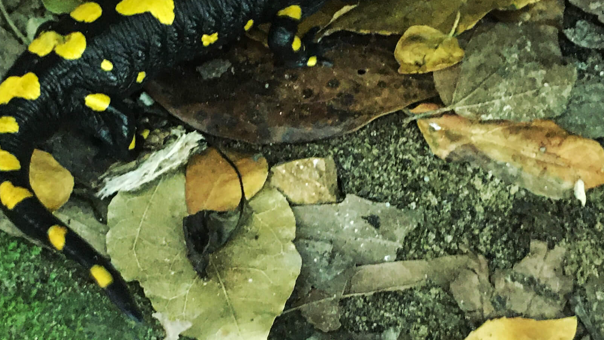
Q: In the real world, how wide is the pale green leaf located at (229, 272)?
A: 55 mm
Q: please estimate depth for the brown spotted leaf located at (292, 93)
A: 237 mm
